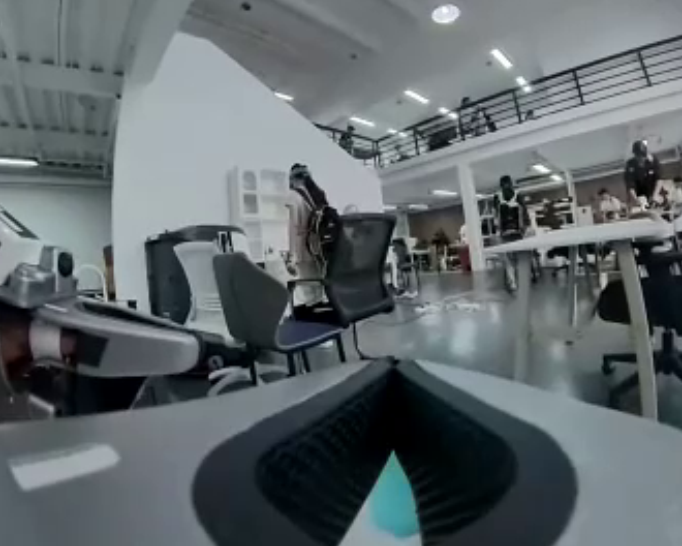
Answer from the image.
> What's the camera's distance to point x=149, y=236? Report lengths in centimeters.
The depth of point x=149, y=236 is 224.2 centimeters.
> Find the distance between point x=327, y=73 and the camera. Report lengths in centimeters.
The camera is separated from point x=327, y=73 by 718.5 centimeters.
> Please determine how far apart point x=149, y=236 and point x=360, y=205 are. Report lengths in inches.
Going straight from point x=149, y=236 to point x=360, y=205 covers 132.1 inches.
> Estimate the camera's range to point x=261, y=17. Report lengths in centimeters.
In camera coordinates, point x=261, y=17 has a depth of 501.4 centimeters.
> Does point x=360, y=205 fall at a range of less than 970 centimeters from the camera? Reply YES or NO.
YES
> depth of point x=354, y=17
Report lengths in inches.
From the viewpoint of this photo, point x=354, y=17 is 208.7 inches away.
